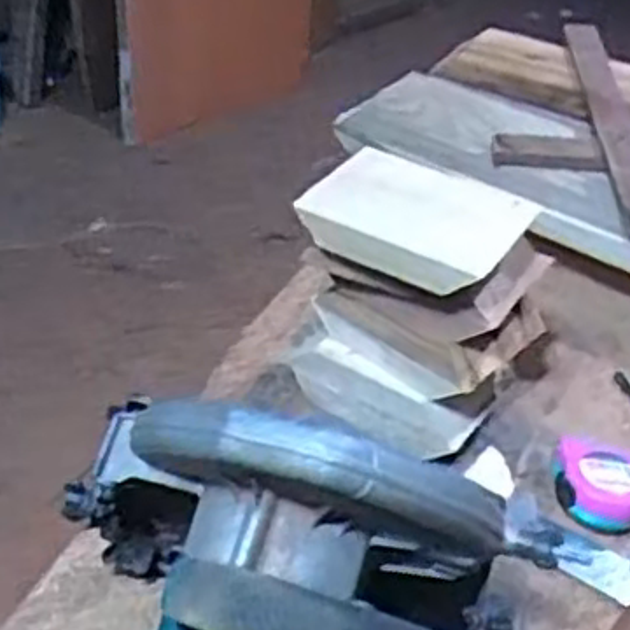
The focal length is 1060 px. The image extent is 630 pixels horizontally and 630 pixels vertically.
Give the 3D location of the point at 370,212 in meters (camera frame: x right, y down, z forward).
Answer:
(0.039, -0.073, 0.752)

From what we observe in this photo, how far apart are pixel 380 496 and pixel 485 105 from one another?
0.626m

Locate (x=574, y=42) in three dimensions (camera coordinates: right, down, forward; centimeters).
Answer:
(28.8, -30.1, 114.2)

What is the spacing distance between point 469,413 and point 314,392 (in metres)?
0.124

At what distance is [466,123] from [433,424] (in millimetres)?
364

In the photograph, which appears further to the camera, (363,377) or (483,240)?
(363,377)

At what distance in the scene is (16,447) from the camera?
201.0 cm

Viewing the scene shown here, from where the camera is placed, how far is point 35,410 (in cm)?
210.2

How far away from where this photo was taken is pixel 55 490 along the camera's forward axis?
1.943 meters

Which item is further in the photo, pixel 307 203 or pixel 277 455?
pixel 307 203

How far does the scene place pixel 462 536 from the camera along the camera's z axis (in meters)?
0.562

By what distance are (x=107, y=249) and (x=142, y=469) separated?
6.261 ft

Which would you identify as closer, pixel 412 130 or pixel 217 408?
pixel 217 408

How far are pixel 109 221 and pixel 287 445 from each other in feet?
7.023

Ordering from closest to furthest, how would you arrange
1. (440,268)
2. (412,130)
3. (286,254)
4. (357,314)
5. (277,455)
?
1. (277,455)
2. (440,268)
3. (357,314)
4. (412,130)
5. (286,254)

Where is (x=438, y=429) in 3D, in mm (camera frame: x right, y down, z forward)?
(92, 84, 793)

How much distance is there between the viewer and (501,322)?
29.84 inches

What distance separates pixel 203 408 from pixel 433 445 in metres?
0.284

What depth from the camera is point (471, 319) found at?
2.446 ft

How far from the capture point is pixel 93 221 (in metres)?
2.576

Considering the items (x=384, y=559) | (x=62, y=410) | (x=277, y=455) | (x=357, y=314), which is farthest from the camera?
(x=62, y=410)

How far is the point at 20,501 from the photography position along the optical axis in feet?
6.225

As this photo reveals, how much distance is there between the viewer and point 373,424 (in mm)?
808
